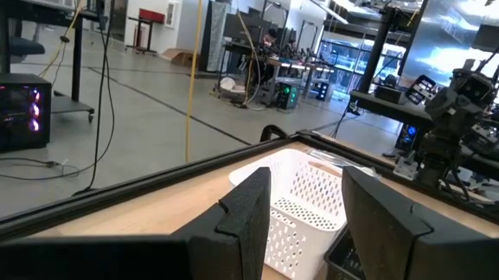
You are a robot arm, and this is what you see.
Ignoring sideways offset, the white basket @ (306, 238) is ahead of the fingertips along the gripper's pointing direction by 13.3 centimetres.
Relative to the jaws, the side-to-side position of the white basket @ (306, 238) is 1.7 centimetres right.
The in-plane displacement between the gripper axis and the black basket @ (341, 257) amounts to 6.2 centimetres right and 20.1 centimetres down.
In the wrist camera image, the vertical offset of the white basket @ (306, 238) from the gripper's pointing line is 14.8 centimetres down.
The photo places the black basket @ (341, 257) at a depth of 32.9 centimetres.
